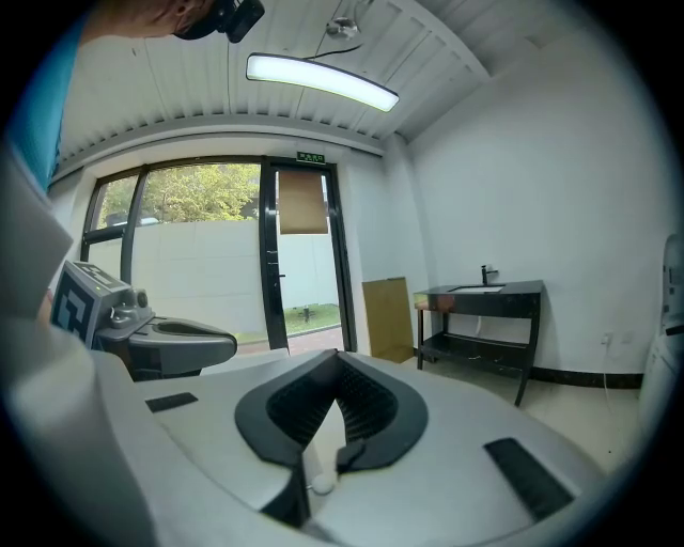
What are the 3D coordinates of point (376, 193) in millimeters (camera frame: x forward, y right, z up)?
(1979, 481, 983)

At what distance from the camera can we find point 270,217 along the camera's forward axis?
1739mm

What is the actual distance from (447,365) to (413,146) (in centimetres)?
276.2

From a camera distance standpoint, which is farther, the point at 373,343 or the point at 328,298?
the point at 328,298

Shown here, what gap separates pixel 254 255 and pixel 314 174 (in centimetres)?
134.5

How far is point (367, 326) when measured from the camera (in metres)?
1.658

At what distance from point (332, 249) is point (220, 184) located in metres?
1.619

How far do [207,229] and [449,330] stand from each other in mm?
2994

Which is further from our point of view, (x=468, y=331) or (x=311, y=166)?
(x=311, y=166)

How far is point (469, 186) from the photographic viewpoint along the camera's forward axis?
1.261 metres

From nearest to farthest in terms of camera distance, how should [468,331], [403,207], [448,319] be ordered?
[468,331]
[448,319]
[403,207]

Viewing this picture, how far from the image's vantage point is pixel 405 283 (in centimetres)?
194.3

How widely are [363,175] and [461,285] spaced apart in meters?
1.762

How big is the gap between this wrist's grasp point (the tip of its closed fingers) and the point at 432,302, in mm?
1455

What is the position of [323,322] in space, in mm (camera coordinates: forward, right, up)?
(1881, -201, -642)

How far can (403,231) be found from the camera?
6.321ft

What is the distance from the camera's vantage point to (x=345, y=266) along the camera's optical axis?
6.580 ft

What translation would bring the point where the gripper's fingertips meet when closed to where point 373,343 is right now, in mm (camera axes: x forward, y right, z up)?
(1537, 371, -760)

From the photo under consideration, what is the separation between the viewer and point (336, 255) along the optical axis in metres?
2.021

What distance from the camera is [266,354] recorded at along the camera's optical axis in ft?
3.698

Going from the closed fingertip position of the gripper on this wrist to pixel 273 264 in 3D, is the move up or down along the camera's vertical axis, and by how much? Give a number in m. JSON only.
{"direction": "up", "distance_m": 0.101}

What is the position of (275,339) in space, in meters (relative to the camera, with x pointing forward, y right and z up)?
(1.618, -0.709, -0.772)

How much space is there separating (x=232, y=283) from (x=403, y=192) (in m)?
2.285

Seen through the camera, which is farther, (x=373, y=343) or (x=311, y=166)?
(x=311, y=166)

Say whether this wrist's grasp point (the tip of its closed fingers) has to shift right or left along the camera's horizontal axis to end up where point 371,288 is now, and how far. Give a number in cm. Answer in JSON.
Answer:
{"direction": "right", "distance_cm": 34.8}

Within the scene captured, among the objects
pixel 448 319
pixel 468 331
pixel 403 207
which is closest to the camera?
pixel 468 331

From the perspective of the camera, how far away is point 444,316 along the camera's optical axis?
5.449ft
